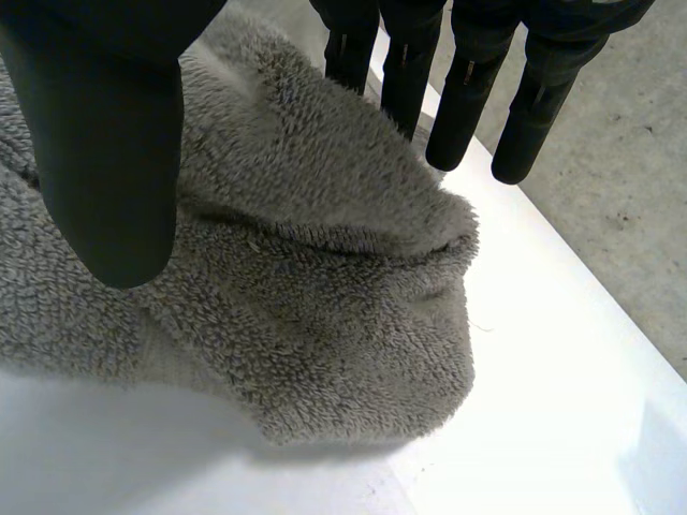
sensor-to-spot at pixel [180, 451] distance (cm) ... 13.1
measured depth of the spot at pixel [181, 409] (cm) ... 13.8
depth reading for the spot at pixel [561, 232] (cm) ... 62.8
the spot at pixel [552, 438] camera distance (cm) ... 25.7
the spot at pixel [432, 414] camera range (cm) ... 15.4
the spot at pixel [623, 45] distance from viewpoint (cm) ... 55.1
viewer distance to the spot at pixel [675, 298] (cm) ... 55.0
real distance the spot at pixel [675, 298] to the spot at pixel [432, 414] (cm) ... 56.8
